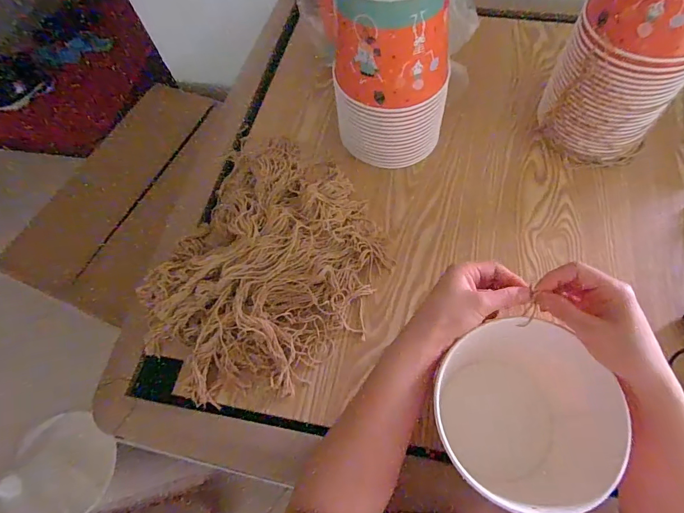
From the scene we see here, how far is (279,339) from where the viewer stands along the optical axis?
48.8 centimetres

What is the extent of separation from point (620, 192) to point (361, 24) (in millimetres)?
448

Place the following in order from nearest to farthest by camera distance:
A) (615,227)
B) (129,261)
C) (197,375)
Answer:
(197,375) < (615,227) < (129,261)

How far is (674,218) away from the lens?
0.529 m

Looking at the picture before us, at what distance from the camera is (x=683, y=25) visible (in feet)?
1.343

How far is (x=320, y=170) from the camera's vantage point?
0.612 metres

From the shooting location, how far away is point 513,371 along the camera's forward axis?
0.443 meters

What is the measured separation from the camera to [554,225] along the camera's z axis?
548mm

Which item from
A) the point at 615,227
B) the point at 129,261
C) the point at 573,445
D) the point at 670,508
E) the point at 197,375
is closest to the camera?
the point at 670,508

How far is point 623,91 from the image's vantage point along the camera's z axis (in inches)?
19.10

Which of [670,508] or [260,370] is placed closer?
[670,508]

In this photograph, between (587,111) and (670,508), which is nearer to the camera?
(670,508)

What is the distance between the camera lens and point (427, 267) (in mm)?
539

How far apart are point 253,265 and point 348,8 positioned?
12.44 inches

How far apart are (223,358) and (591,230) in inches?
20.74

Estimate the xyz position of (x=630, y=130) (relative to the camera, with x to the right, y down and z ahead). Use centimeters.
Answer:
(41.4, -18.0, 53.7)

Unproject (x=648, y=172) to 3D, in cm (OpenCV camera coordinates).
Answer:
(47.4, -12.9, 57.5)

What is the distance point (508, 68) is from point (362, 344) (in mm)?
563

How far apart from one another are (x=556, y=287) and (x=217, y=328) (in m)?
0.374

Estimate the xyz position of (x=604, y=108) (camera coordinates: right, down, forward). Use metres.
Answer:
(0.359, -0.202, 0.514)

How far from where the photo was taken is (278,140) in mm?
646

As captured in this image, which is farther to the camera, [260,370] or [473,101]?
[473,101]

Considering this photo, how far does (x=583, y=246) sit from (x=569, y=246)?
0.019m
